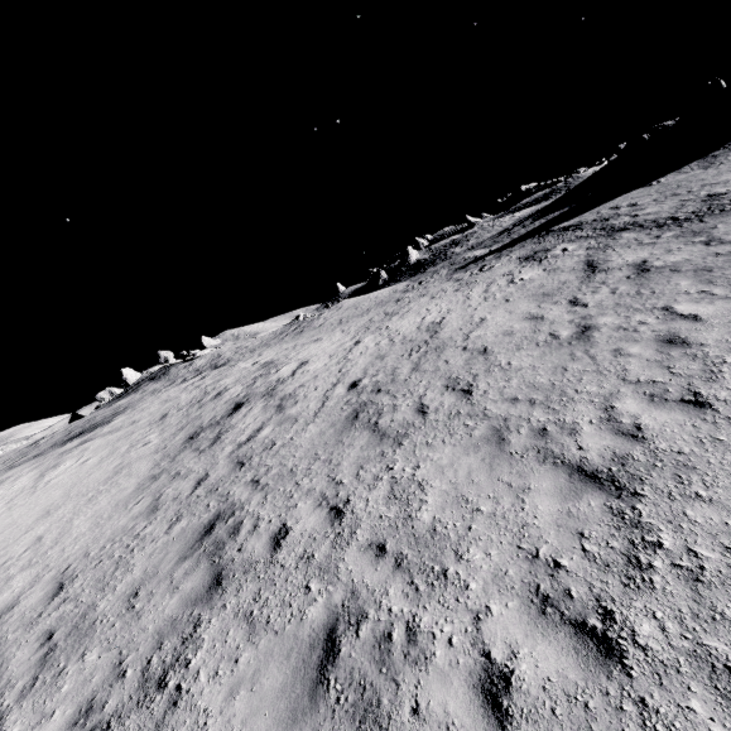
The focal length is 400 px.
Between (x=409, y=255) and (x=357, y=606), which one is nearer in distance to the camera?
(x=357, y=606)

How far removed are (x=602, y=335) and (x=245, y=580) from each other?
8.80 metres

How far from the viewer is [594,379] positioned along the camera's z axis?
25.5 feet

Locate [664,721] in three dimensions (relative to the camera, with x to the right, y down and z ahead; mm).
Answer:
(2274, 2706, 3202)

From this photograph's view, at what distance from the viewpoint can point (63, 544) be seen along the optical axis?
9.47 m

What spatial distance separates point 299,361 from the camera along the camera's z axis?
64.6 feet

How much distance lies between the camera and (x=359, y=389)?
12.2 metres

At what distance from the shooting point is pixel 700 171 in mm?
22021

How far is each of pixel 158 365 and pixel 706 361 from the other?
239 ft

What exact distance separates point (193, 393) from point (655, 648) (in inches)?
808

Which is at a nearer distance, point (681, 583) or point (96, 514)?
point (681, 583)

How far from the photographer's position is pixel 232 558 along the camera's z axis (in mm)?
6923

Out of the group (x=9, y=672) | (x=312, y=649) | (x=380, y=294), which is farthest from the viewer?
(x=380, y=294)

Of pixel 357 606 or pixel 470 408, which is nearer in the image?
pixel 357 606

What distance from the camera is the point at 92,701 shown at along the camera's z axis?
5.34 m

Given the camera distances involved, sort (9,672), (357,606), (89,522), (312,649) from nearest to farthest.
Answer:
1. (312,649)
2. (357,606)
3. (9,672)
4. (89,522)

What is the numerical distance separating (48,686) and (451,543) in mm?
6085

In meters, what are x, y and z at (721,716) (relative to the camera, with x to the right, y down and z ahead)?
(2.63, 2.59, 3.11)

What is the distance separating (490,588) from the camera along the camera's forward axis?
15.4 ft

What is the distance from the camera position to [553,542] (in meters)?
4.95

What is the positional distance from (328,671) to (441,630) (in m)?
1.32

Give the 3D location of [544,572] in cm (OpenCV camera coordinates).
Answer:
(201, 232, 464)

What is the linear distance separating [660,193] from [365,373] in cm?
1957
